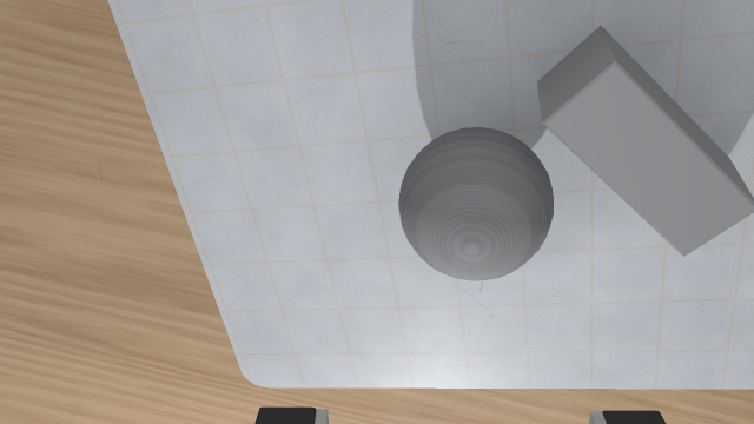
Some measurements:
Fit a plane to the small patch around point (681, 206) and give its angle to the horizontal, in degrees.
0
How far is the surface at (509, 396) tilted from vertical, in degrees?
90
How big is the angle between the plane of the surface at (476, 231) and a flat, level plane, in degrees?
11
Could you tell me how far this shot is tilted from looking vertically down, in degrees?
34
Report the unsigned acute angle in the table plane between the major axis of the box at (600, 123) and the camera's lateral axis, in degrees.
41
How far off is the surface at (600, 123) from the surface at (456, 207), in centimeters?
5
